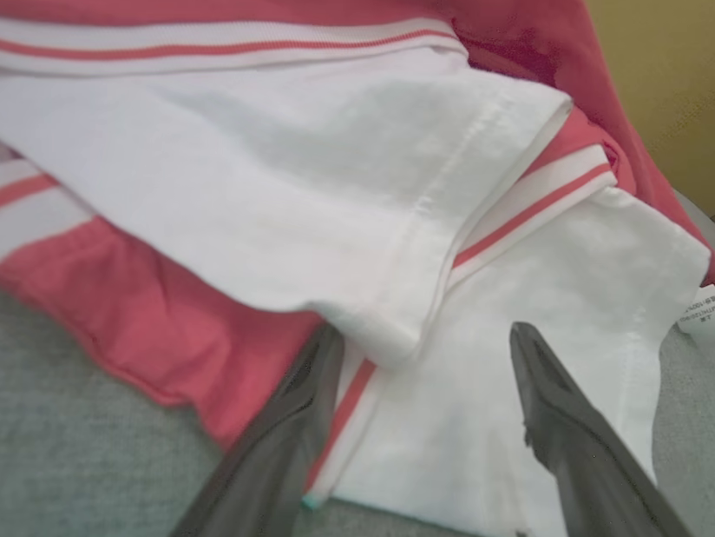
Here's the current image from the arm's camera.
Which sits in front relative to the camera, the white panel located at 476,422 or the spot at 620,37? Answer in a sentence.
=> It's the white panel located at 476,422.
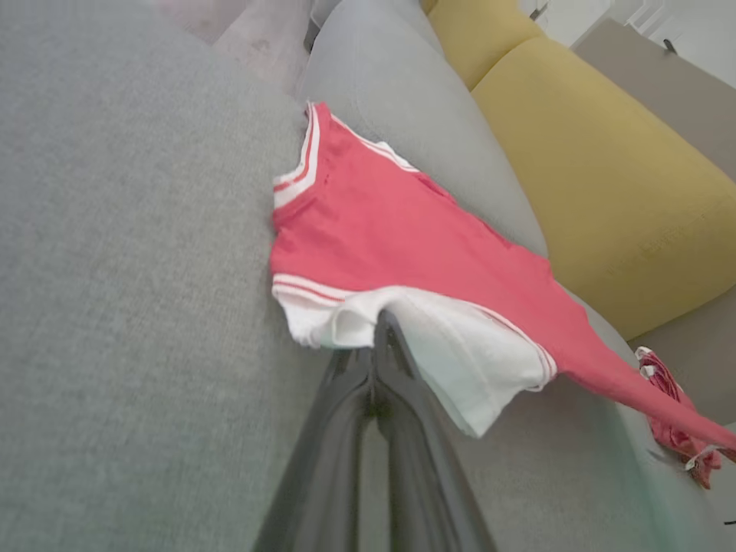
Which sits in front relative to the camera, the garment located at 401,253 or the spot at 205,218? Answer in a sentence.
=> It's the spot at 205,218.
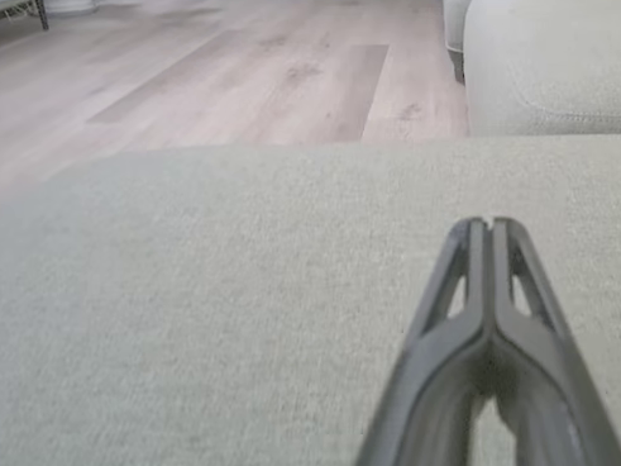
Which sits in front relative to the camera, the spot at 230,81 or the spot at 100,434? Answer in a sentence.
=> It's the spot at 100,434.
